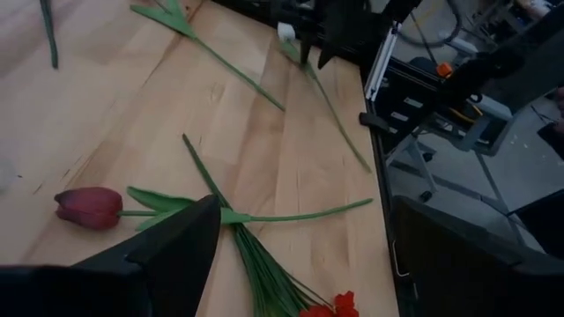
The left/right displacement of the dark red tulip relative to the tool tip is 160 mm to the left.
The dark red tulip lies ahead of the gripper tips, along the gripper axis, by 94 mm.
